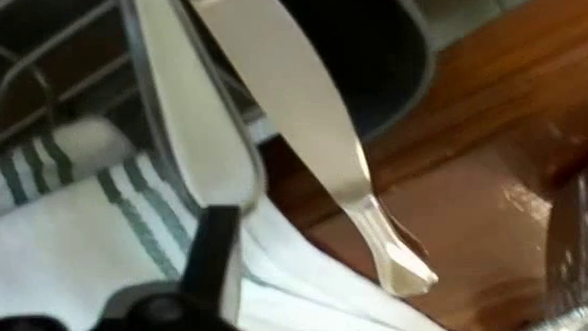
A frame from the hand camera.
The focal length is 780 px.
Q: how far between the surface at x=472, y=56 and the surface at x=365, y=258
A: approx. 10.7 centimeters
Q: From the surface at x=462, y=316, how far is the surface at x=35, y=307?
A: approx. 25.1 centimeters
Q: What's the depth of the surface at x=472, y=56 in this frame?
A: approx. 27.6 centimeters
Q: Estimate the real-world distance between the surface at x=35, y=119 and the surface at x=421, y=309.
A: approx. 22.6 centimeters
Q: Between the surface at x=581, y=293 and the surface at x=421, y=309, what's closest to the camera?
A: the surface at x=581, y=293
